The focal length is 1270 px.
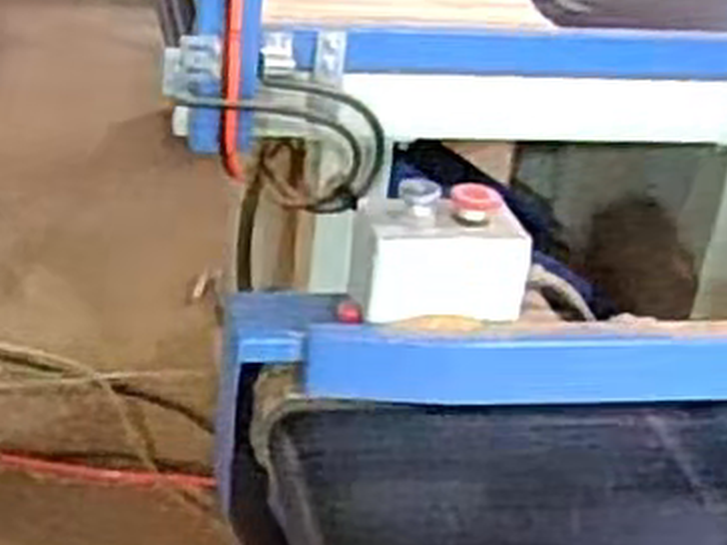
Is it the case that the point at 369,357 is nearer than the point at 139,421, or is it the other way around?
the point at 369,357

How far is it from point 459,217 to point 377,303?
9.7cm

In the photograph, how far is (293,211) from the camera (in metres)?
2.094

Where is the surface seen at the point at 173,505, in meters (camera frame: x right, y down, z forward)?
(-0.321, 0.392, 2.148)

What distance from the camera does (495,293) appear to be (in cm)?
101.6

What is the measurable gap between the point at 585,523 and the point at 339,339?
224 mm

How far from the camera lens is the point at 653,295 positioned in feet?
7.032

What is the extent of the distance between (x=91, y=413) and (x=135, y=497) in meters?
0.257

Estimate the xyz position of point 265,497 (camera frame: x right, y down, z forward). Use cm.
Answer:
(-7.9, 17.8, 101.8)

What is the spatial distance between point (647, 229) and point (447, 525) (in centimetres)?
130.5

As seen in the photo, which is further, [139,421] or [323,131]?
[139,421]

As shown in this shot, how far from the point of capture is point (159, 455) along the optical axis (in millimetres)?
2253

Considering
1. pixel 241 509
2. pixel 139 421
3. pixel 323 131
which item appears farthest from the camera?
pixel 139 421

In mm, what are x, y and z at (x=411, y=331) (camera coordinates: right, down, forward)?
(37, 46, 1008)

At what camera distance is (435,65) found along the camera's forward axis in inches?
71.41

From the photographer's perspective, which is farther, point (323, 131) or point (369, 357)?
point (323, 131)

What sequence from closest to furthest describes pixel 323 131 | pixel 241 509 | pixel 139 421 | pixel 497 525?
1. pixel 497 525
2. pixel 241 509
3. pixel 323 131
4. pixel 139 421

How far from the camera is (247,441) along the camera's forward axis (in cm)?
102.9

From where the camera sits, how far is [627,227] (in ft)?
7.231

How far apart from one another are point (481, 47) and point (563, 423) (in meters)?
0.878

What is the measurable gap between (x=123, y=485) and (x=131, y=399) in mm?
258

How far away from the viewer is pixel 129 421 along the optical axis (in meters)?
2.327

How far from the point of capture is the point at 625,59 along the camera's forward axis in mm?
1793
